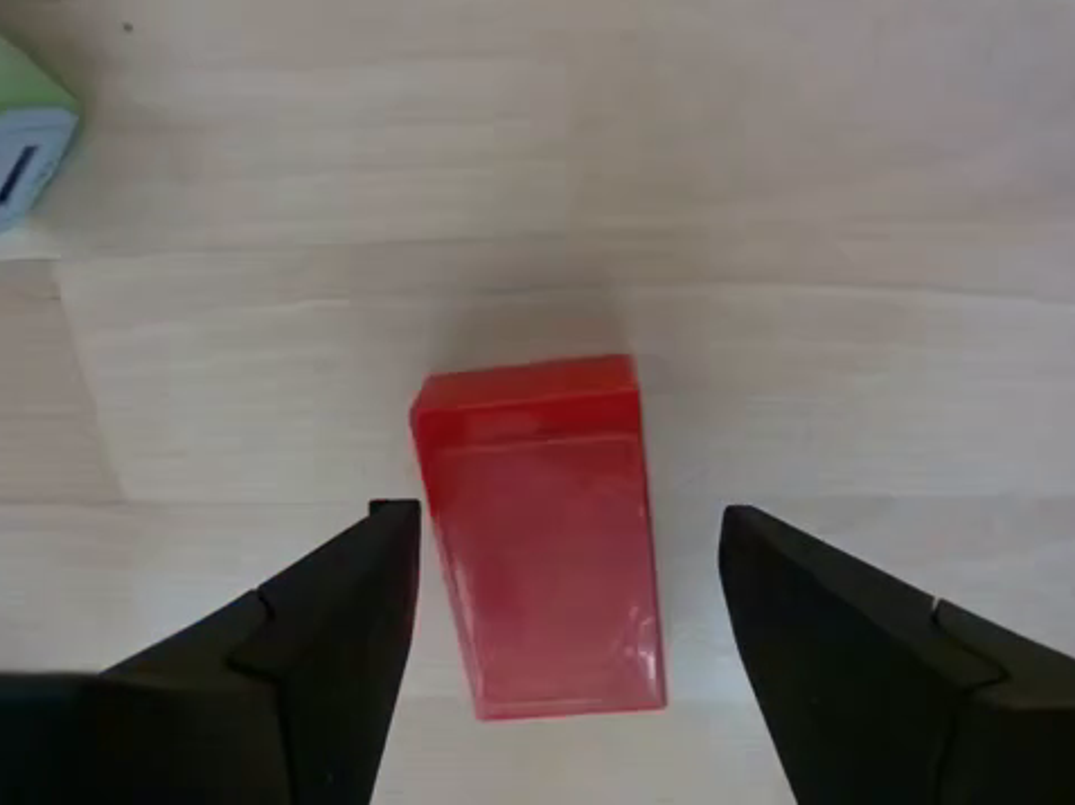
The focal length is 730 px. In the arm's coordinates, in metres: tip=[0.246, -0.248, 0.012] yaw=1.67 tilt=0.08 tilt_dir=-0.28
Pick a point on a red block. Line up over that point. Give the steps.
Red block: at (539, 535)
Going straight down, the gripper lands at: (566, 518)
Error right in the picture ≈ -0.004 m
Error up in the picture ≈ -0.004 m
Picture right, in the arm's axes = (cos(yaw), sin(yaw)) = (cos(1.67), sin(1.67)) = (-0.099, 0.995)
Picture up, in the arm's axes = (-sin(yaw), cos(yaw)) = (-0.995, -0.099)
Move = error right × picture right + error up × picture up = -0.004 × (-0.099, 0.995) + (-0.004) × (-0.995, -0.099) = (0.004, -0.004) m
Goal = tip + move = (0.246, -0.248) + (0.004, -0.004) = (0.250, -0.252) m
Distance to move = √(0.004² + (-0.004)²) = 0.006 m
Already lined up (within 0.02 m)? 0.006 < 0.02, so yes
